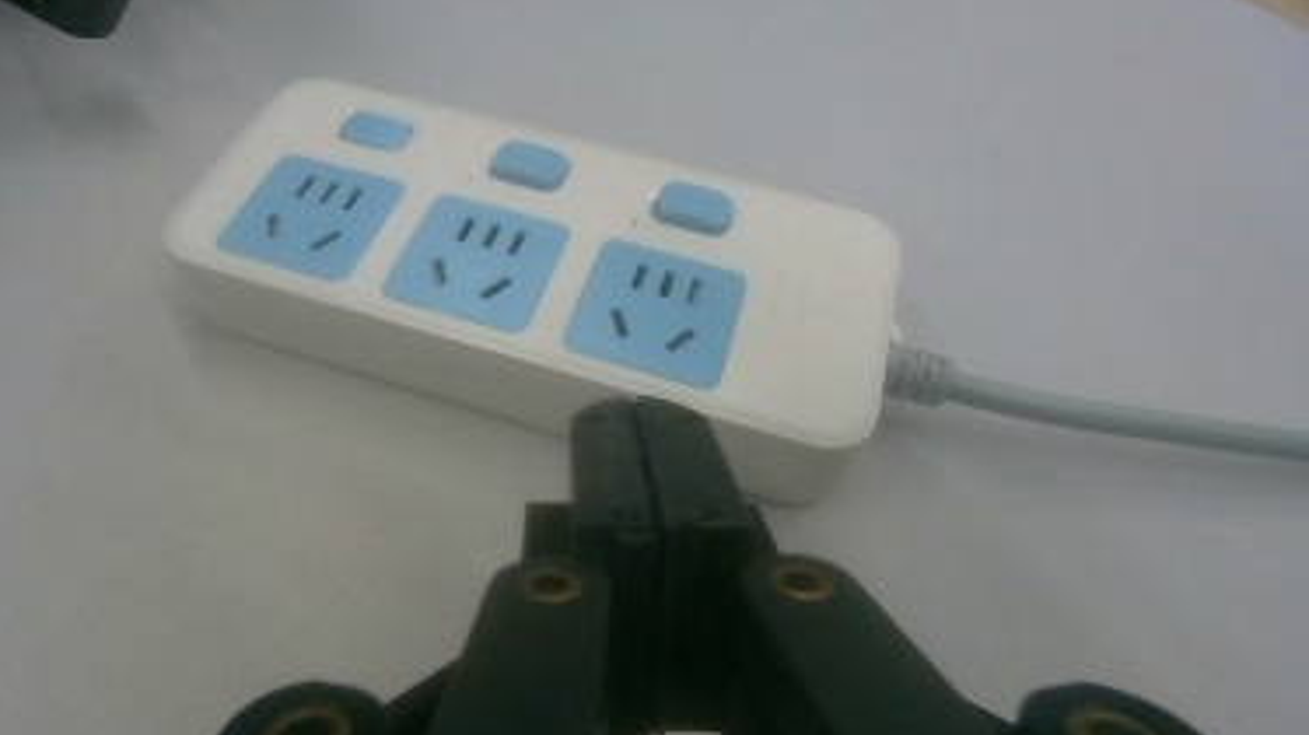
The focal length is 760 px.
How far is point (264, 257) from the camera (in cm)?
17.0
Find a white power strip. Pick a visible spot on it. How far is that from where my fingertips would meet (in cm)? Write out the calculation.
Where the fingertips would meet: pixel (625, 467), depth ≈ 11.2 cm
White power strip: pixel (526, 271), depth ≈ 17.1 cm
Ahead = object depth - fingertip depth = 17.1 - 11.2 = 5.9 cm
Right of the fingertips ≈ -1.7 cm
Down from the fingertips ≈ -4.0 cm
Total distance = √(ahead² + right² + down²) = √(5.9² + (-1.7)² + (-4.0)²) = 7.3 cm
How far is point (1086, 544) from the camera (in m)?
0.173
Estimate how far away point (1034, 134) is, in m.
0.244
